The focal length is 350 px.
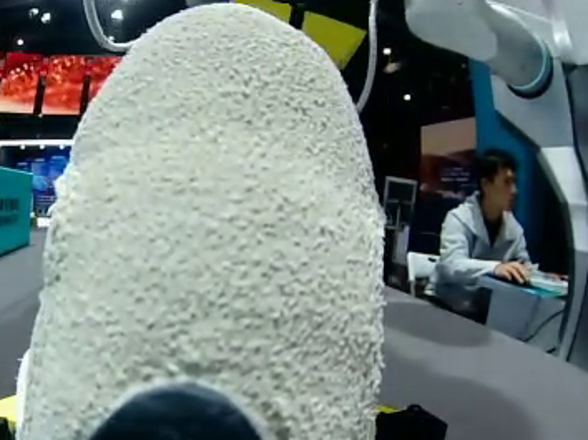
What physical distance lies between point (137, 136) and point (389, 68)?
545.5cm

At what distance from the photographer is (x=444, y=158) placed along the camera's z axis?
4.135 m

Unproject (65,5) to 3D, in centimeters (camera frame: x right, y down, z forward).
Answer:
(-286.6, -322.1, 352.6)

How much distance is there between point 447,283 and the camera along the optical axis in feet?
4.965

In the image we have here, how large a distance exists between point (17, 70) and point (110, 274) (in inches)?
227.89

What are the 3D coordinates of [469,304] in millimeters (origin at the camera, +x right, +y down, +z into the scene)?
(813, 337, 1420)

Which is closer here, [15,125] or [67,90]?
[15,125]

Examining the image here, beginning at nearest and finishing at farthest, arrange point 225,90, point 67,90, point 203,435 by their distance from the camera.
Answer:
point 203,435 < point 225,90 < point 67,90

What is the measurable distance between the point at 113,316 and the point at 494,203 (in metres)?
1.710

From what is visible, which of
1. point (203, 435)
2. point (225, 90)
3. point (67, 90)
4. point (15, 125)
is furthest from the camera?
point (67, 90)

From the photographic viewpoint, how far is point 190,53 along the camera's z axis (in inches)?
2.48

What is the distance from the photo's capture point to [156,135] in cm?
5.6

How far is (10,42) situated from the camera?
3.507m

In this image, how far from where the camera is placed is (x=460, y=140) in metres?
3.945

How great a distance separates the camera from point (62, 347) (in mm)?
42

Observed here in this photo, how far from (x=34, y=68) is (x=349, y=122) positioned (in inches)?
226.38

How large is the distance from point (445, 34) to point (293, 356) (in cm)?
52.3

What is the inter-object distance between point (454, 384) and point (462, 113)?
449.6cm

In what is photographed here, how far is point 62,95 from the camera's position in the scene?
414.3 cm

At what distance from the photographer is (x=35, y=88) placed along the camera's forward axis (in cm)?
389.2

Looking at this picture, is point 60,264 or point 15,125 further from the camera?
point 15,125

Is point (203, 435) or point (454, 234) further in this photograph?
point (454, 234)

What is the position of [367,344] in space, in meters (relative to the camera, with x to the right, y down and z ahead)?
(0.013, 0.020, 0.057)
